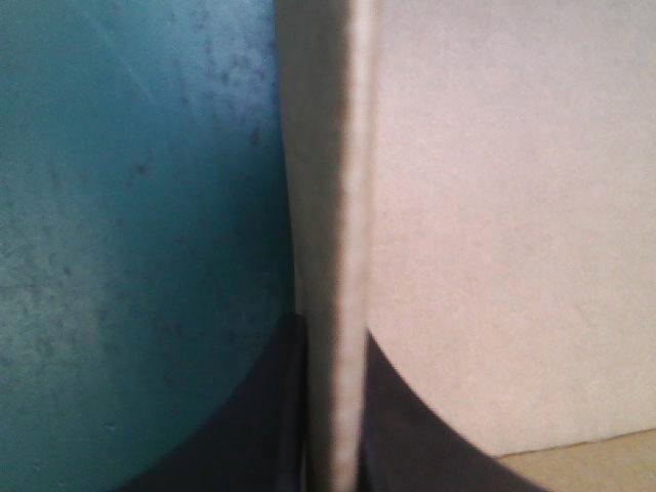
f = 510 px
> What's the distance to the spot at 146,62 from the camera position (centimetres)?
17.0 cm.
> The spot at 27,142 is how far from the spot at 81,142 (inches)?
0.7 in.
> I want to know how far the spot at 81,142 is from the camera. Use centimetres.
17.1 cm.
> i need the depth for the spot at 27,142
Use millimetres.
169 mm.
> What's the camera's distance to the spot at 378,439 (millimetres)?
70 mm.
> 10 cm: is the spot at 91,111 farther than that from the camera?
Yep.
